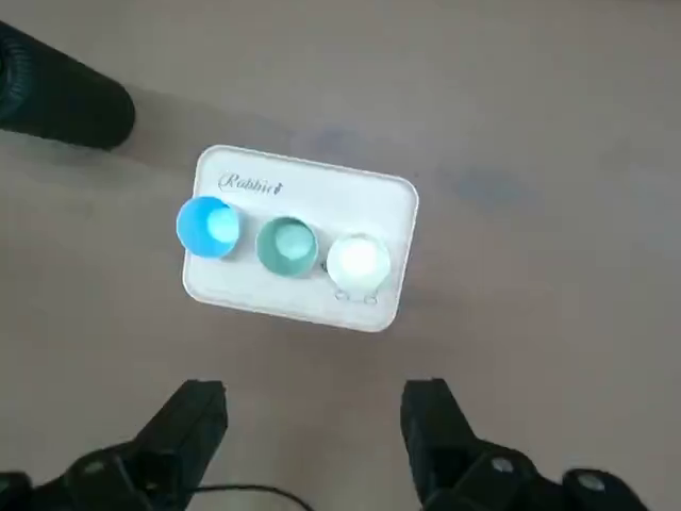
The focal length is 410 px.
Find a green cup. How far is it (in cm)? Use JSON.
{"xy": [287, 247], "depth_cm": 55.8}
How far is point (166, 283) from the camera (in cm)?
59.0
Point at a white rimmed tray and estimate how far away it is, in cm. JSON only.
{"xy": [338, 201], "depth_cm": 57.4}
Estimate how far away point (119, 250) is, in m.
0.583
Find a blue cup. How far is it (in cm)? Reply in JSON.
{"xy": [209, 229], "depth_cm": 52.2}
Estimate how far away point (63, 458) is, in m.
0.628
